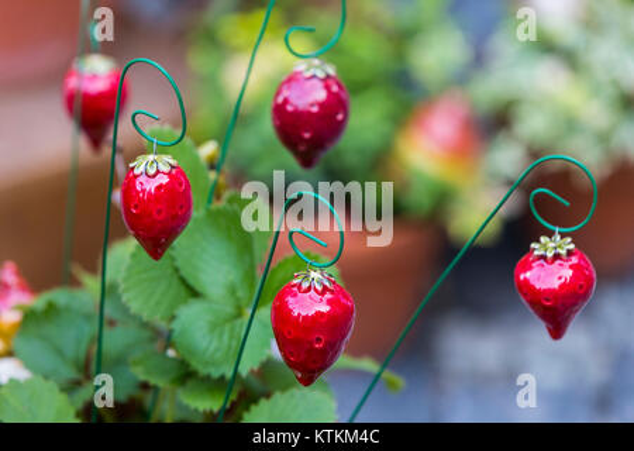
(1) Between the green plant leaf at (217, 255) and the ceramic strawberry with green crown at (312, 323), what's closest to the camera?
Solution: The ceramic strawberry with green crown.
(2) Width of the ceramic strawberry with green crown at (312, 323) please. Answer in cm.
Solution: 2.8 centimetres.
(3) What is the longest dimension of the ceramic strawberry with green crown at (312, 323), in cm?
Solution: 4.0 centimetres.
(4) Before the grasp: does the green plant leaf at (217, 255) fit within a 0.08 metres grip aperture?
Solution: Yes.
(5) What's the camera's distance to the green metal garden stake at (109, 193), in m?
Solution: 0.501 metres.
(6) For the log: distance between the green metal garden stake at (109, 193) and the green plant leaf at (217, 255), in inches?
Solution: 2.1 inches.
